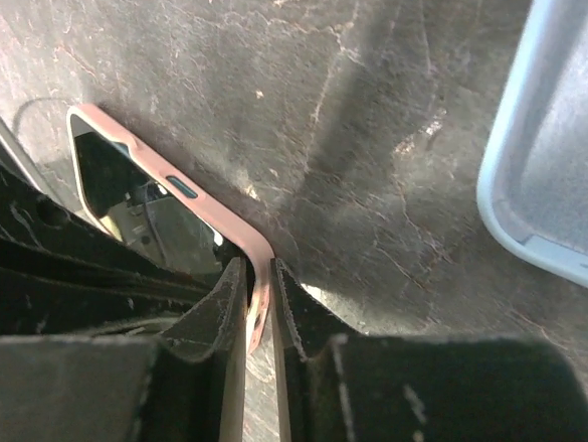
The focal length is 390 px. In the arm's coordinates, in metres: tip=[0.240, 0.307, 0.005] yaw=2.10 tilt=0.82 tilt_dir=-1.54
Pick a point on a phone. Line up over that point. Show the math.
Phone: at (135, 195)
Spot straight below the gripper: (261, 266)
Gap right in the picture ≈ -0.083 m
Gap up in the picture ≈ 0.002 m
Picture right, in the arm's axes = (cos(yaw), sin(yaw)) = (cos(2.10), sin(2.10)) = (-0.505, 0.863)
Picture up, in the arm's axes = (-sin(yaw), cos(yaw)) = (-0.863, -0.505)
Move = gap right × picture right + gap up × picture up = -0.083 × (-0.505, 0.863) + 0.002 × (-0.863, -0.505) = (0.040, -0.073) m
New position = tip + move = (0.240, 0.307) + (0.040, -0.073) = (0.280, 0.234) m
Length of the move = √(0.040² + (-0.073)²) = 0.083 m
Lined up before moving (within 0.02 m)? 0.083 ≥ 0.02, so no
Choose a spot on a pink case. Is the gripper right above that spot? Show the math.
Pink case: at (229, 225)
Spot straight below the gripper: (261, 266)
Gap right in the picture ≈ -0.016 m
Gap up in the picture ≈ 0.012 m
Picture right, in the arm's axes = (cos(yaw), sin(yaw)) = (cos(2.10), sin(2.10)) = (-0.505, 0.863)
Picture up, in the arm's axes = (-sin(yaw), cos(yaw)) = (-0.863, -0.505)
Move = gap right × picture right + gap up × picture up = -0.016 × (-0.505, 0.863) + 0.012 × (-0.863, -0.505) = (-0.002, -0.020) m
New position = tip + move = (0.240, 0.307) + (-0.002, -0.020) = (0.238, 0.287) m
Length of the move = √((-0.002)² + (-0.020)²) = 0.02010 m
Lined up (within 0.02 m)? 0.02010 ≥ 0.02, so no
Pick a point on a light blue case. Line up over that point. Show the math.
Light blue case: at (535, 169)
Spot straight below the gripper: (261, 266)
Gap right in the picture ≈ 0.074 m
Gap up in the picture ≈ 0.060 m
Picture right, in the arm's axes = (cos(yaw), sin(yaw)) = (cos(2.10), sin(2.10)) = (-0.505, 0.863)
Picture up, in the arm's axes = (-sin(yaw), cos(yaw)) = (-0.863, -0.505)
Move = gap right × picture right + gap up × picture up = 0.074 × (-0.505, 0.863) + 0.060 × (-0.863, -0.505) = (-0.089, 0.034) m
New position = tip + move = (0.240, 0.307) + (-0.089, 0.034) = (0.151, 0.341) m
Length of the move = √((-0.089)² + 0.034²) = 0.095 m
Lined up before moving (within 0.02 m)? 0.095 ≥ 0.02, so no
